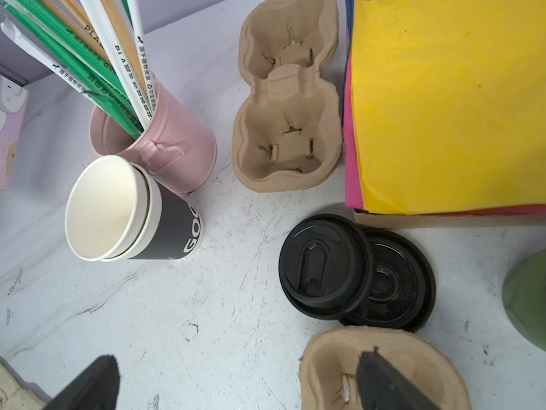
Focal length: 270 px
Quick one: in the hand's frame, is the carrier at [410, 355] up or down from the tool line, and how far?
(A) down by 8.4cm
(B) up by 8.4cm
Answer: (A)
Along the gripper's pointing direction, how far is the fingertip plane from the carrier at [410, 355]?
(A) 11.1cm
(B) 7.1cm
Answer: (B)
